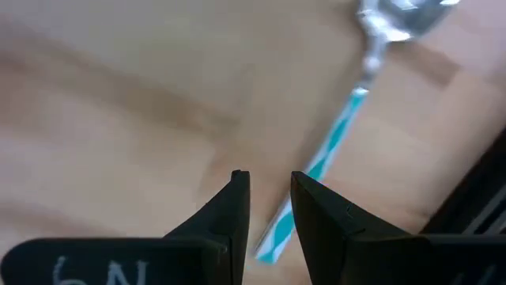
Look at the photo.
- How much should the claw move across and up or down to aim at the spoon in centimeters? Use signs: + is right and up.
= [6.3, 6.8]
